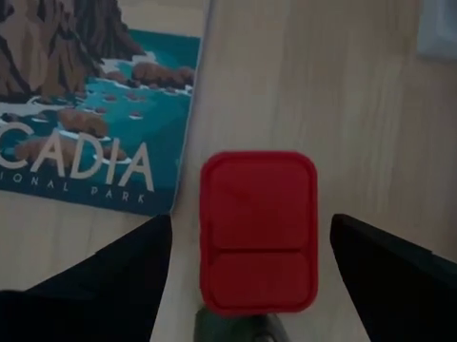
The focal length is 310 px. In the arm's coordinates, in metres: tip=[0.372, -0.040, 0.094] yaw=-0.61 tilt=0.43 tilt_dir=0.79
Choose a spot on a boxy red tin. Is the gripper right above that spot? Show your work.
Boxy red tin: at (259, 231)
Spot straight below the gripper: (248, 221)
Gap right in the image ≈ 0.005 m
Gap up in the image ≈ -0.003 m
Image right, in the arm's axes = (cos(yaw), sin(yaw)) = (cos(-0.61), sin(-0.61)) = (0.820, -0.573)
Image up, in the arm's axes = (-sin(yaw), cos(yaw)) = (0.573, 0.820)
Move = gap right × image right + gap up × image up = 0.005 × (0.820, -0.573) + (-0.003) × (0.573, 0.820) = (0.002, -0.005) m
Target = tip + move = (0.372, -0.040) + (0.002, -0.005) = (0.374, -0.045) m
Distance to move = √(0.002² + (-0.005)²) = 0.005 m
Lined up (within 0.02 m)? 0.005 < 0.02, so yes
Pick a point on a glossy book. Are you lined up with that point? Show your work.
Glossy book: at (69, 104)
Spot straight below the gripper: (248, 221)
Gap right in the image ≈ -0.099 m
Gap up in the image ≈ 0.065 m
Image right, in the arm's axes = (cos(yaw), sin(yaw)) = (cos(-0.61), sin(-0.61)) = (0.820, -0.573)
Image up, in the arm's axes = (-sin(yaw), cos(yaw)) = (0.573, 0.820)
Move = gap right × image right + gap up × image up = -0.099 × (0.820, -0.573) + 0.065 × (0.573, 0.820) = (-0.044, 0.110) m
Target = tip + move = (0.372, -0.040) + (-0.044, 0.110) = (0.328, 0.070) m
Distance to move = √((-0.044)² + 0.110²) = 0.118 m
Lined up (within 0.02 m)? 0.118 ≥ 0.02, so no
